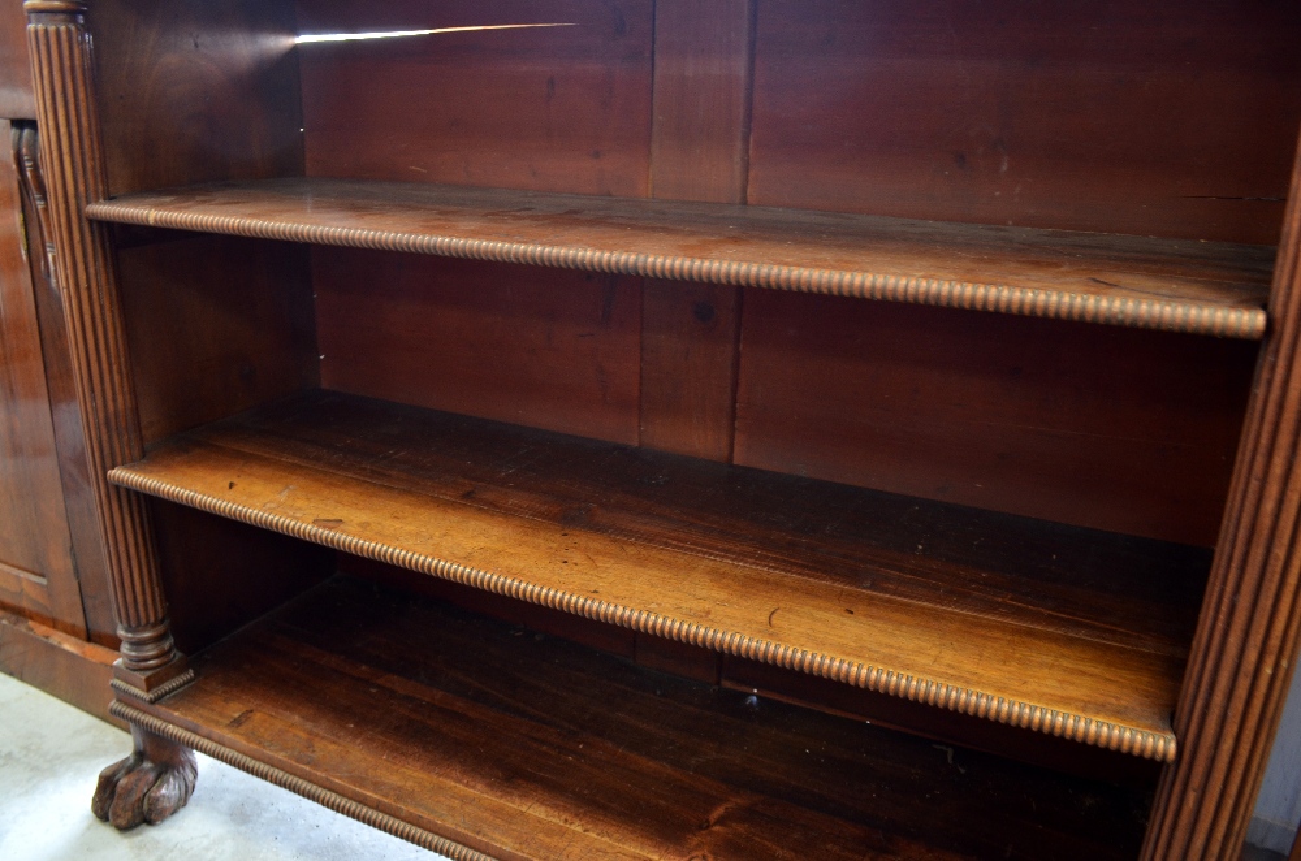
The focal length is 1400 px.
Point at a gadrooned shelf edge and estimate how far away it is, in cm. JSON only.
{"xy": [733, 275], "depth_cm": 116.0}
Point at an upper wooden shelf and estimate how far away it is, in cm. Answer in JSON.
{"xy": [760, 251], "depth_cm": 120.2}
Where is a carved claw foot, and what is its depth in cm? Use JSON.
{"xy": [145, 783], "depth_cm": 160.7}
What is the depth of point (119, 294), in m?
1.455
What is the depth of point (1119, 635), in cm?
120.9
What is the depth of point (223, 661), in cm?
163.7
